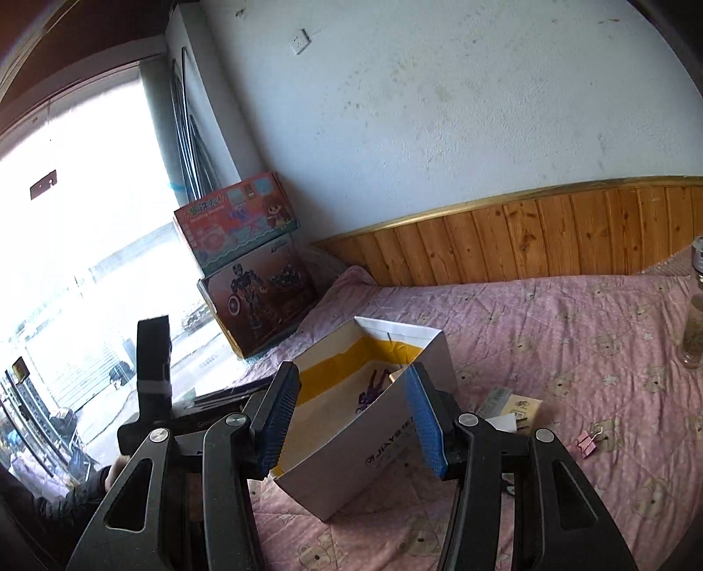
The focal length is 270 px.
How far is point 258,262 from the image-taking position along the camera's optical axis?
100.1 centimetres

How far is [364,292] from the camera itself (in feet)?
3.253

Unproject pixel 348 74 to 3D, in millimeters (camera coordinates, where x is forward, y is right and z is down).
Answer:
(628, -7, -692)

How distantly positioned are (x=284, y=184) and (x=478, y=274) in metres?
0.887

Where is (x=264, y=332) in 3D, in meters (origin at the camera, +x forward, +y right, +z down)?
(0.997, -0.333, 0.134)

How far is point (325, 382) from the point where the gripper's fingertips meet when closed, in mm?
419

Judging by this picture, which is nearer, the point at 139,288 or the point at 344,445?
the point at 344,445

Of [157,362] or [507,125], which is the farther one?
[507,125]

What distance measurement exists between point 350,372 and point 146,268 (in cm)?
151.4

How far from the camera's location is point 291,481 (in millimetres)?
241

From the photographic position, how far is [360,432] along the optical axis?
0.289 meters

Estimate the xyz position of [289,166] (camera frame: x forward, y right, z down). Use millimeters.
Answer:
(1020, -257, -553)

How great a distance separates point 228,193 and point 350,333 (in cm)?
81.4

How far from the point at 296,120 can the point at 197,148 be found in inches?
26.82

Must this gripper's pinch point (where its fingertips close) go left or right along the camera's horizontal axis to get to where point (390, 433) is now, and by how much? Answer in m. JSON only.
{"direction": "right", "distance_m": 0.050}

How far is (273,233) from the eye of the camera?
1081mm

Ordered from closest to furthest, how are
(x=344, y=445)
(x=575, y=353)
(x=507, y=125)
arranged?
(x=344, y=445), (x=575, y=353), (x=507, y=125)

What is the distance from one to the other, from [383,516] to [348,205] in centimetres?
90.6

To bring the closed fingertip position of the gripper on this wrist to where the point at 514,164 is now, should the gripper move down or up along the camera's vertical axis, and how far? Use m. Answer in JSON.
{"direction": "up", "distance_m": 0.352}

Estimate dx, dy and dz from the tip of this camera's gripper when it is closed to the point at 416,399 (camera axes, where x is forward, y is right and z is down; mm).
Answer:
(-30, 25, 3)

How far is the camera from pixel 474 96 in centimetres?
46.0

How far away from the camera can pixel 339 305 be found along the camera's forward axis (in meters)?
0.966

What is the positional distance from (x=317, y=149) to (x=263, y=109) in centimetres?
38.9

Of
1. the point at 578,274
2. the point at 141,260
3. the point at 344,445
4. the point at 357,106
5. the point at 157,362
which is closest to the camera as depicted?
the point at 157,362

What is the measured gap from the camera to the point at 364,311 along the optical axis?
2.905 feet

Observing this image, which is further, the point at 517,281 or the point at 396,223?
the point at 396,223

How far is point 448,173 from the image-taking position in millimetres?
626
